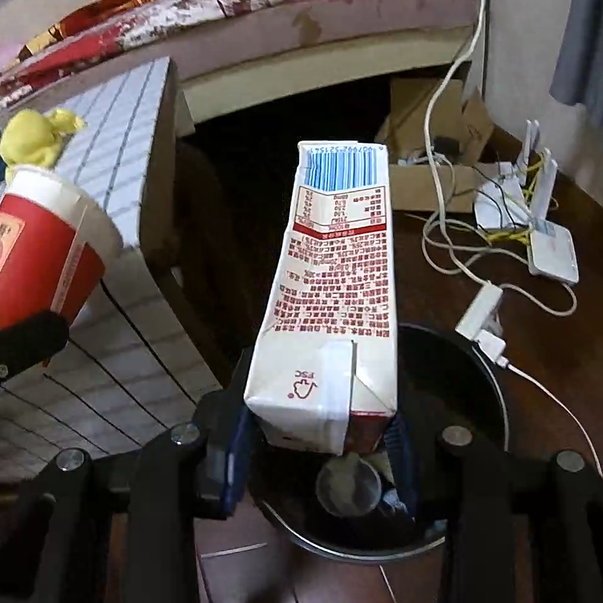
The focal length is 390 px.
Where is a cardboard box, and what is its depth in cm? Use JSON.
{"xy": [321, 387], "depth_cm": 8.8}
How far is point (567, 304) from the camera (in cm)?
60.6
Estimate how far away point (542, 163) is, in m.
0.680
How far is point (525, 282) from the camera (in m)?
0.661
